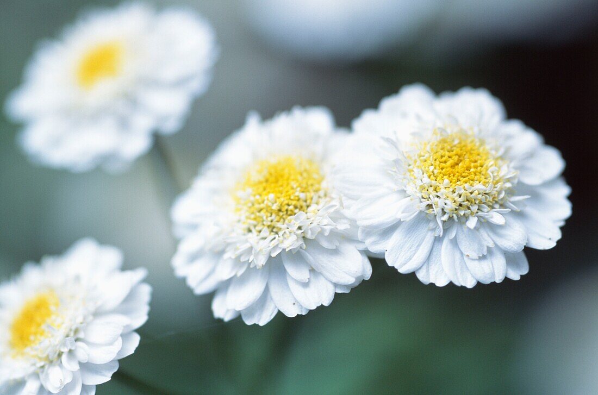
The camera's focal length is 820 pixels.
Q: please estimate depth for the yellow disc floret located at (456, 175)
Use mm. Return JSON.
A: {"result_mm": 78}
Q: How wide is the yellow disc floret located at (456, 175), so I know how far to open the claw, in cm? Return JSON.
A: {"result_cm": 1.0}
